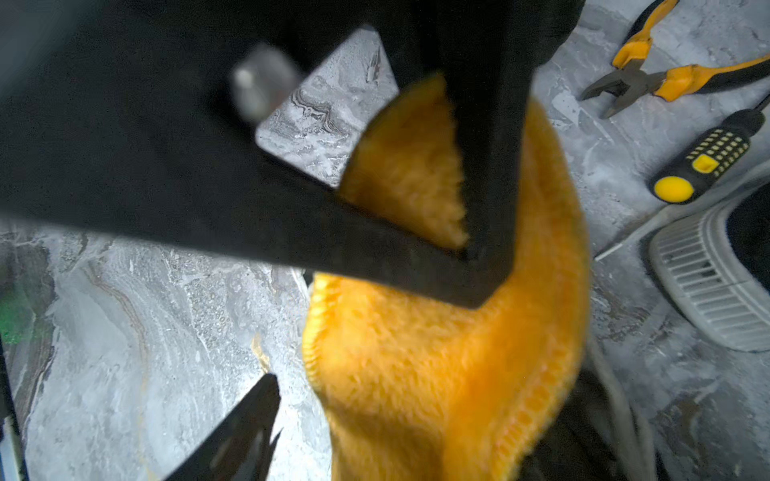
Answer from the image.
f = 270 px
Is the fuzzy orange insole at (482, 389) leftward or rightward of the gripper? Reply in plain English.
=> In this image, the fuzzy orange insole at (482, 389) sits on the gripper's right.
Give the vertical distance between the gripper's pointing direction and the black-and-yellow screwdriver at (683, 174) in the hand-mounted camera view. I need it in millimetres. Roughly is fine. Reply in plain English.
=> From the hand camera's perspective, the black-and-yellow screwdriver at (683, 174) is offset from the gripper centerline by 42mm up.
Looking at this frame, should the TCP go left to align with the black-and-yellow screwdriver at (683, 174)? Reply YES or NO.
=> NO
Distance of the black-and-yellow screwdriver at (683, 174) from the lens in millimetres? Roughly is fine. Reply in plain English.
=> In this image, the depth of the black-and-yellow screwdriver at (683, 174) is roughly 178mm.
What depth does the camera see the fuzzy orange insole at (482, 389) at in millimetres? Roughly is fine. Reply in plain English.
=> The fuzzy orange insole at (482, 389) is at a depth of 67mm.
